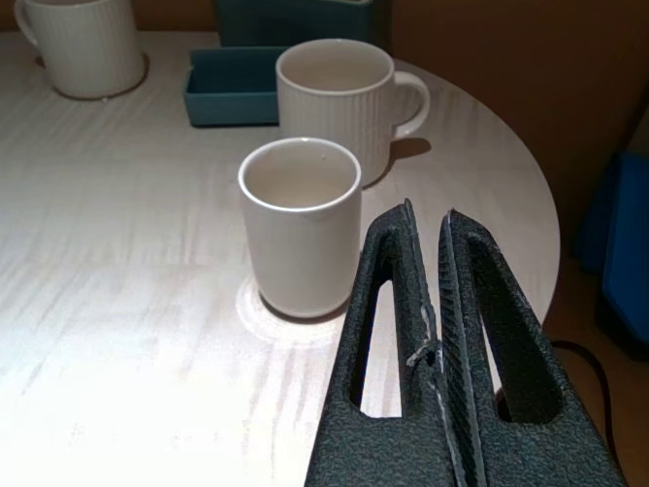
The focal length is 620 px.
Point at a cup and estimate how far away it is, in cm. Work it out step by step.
Position in the image: (338, 78)
Endpoints: (277, 60), (405, 136)
Apparent span = sqrt((405 - 277)**2 + (136 - 60)**2) = 149 px
Physical span ~ 12.0 cm
Depth = focal length * physical span / apparent span = 620 * 12.0 / 149 = 49.9 cm
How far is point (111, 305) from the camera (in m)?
0.417
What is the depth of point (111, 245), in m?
0.461
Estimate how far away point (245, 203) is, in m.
0.343
